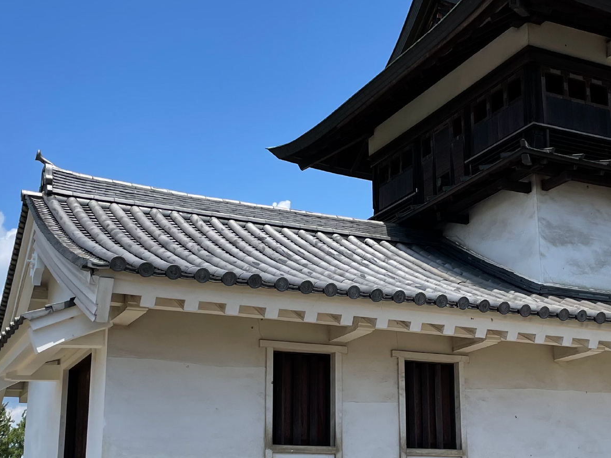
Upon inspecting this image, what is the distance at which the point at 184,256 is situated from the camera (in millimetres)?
7840

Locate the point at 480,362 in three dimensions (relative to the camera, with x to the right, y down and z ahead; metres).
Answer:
(1.86, 1.41, 9.18)

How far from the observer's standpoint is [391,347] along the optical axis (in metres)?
8.85

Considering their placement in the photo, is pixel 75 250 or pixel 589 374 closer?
pixel 75 250

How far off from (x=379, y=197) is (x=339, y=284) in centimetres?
694

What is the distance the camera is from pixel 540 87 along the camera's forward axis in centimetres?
1108

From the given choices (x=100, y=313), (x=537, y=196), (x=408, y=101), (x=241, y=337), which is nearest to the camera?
(x=100, y=313)

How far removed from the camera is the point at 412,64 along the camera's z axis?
12.1 metres

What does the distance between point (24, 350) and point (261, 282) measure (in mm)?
2797

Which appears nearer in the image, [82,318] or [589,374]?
[82,318]

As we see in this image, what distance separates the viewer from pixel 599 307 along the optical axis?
9280 millimetres

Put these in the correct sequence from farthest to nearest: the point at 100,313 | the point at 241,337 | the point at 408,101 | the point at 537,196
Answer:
the point at 408,101 > the point at 537,196 > the point at 241,337 > the point at 100,313

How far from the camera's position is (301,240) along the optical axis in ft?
33.7

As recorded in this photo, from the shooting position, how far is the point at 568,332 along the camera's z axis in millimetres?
8523

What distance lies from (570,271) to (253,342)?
4374 mm

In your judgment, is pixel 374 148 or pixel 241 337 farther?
pixel 374 148

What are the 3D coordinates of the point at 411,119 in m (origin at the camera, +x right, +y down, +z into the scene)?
(1.63, -1.68, 13.67)

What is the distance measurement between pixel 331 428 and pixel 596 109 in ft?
19.1

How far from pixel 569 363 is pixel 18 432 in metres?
34.7

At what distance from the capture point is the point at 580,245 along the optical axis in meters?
10.7

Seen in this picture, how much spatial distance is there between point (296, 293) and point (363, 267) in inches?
83.3

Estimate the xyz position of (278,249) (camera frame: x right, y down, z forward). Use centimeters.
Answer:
(-28, 23, 941)

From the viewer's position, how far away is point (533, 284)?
10.2m
